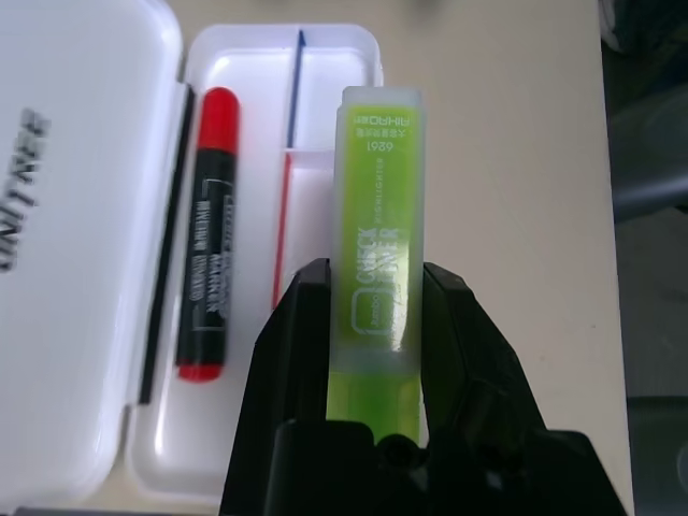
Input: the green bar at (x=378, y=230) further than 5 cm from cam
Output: yes
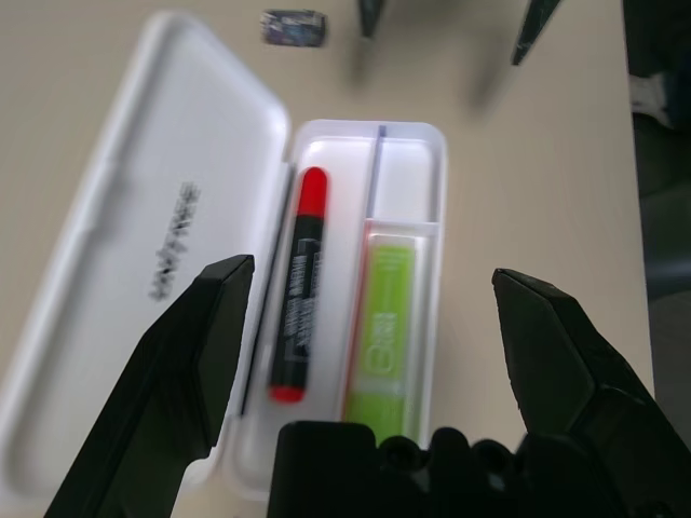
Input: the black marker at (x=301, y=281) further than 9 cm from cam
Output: yes
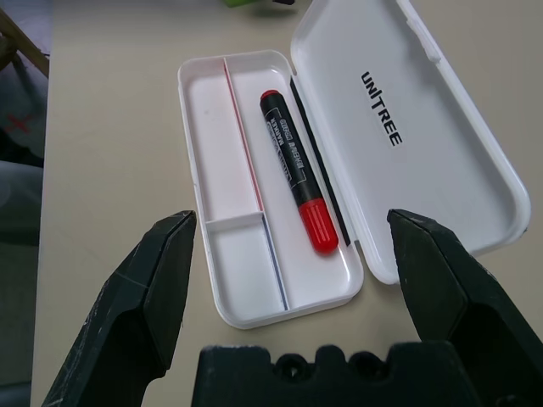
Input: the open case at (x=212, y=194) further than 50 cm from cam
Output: no
